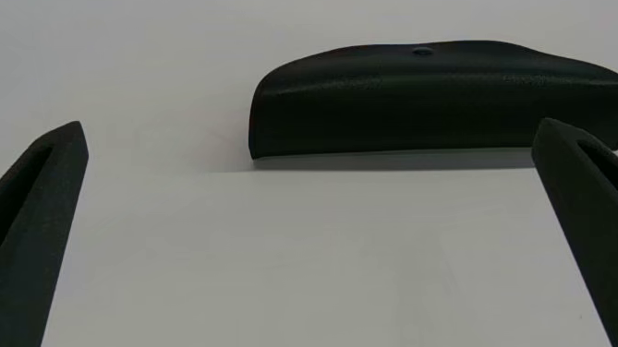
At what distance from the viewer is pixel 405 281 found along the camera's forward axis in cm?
24.2

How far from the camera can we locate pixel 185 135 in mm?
313

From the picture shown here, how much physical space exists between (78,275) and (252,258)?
7.3 centimetres

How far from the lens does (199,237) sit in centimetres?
26.0

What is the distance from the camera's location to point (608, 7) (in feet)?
1.349

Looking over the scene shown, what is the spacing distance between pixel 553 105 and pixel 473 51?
49mm

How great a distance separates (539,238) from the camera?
25.9 centimetres

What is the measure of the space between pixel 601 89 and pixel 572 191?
7.75 inches

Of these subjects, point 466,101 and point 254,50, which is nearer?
point 466,101

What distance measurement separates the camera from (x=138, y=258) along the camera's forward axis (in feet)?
0.825

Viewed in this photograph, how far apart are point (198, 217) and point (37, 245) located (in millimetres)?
179

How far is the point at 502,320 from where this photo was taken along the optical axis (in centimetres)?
22.9

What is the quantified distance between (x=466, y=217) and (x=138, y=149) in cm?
16.5

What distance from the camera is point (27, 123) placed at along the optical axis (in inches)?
12.73

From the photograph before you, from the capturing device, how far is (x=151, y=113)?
328mm

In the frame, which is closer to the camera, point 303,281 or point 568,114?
point 303,281

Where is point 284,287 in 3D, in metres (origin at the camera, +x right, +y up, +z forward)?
(-0.010, -0.046, 0.240)

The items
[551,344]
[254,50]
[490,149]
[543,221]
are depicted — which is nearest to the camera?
[551,344]

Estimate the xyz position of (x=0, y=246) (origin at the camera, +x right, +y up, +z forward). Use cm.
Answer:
(-4.5, -1.1, 8.3)

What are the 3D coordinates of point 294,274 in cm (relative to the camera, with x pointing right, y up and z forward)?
(-0.6, -4.1, 24.5)

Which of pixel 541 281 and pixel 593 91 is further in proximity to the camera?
pixel 593 91

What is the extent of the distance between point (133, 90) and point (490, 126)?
199 millimetres

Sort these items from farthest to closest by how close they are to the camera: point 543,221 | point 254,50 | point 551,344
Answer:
point 254,50
point 543,221
point 551,344
